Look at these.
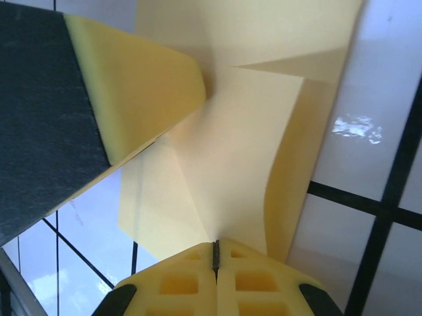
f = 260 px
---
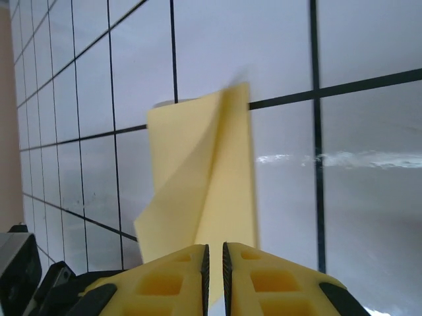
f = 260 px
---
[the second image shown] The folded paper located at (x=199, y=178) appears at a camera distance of 17 cm.
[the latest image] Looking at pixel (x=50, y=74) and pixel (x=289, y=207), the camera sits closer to pixel (x=289, y=207).
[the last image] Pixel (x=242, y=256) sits 8 cm from the camera.
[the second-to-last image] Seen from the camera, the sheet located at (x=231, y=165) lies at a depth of 9 cm.
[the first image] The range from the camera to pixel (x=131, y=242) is 14 cm.
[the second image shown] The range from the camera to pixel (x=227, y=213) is 16 cm.
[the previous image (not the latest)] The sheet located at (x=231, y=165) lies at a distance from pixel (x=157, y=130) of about 3 cm.
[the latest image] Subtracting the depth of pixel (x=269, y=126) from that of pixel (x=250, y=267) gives -6 cm.
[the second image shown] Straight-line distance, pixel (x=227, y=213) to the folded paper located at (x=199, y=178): 3 cm.
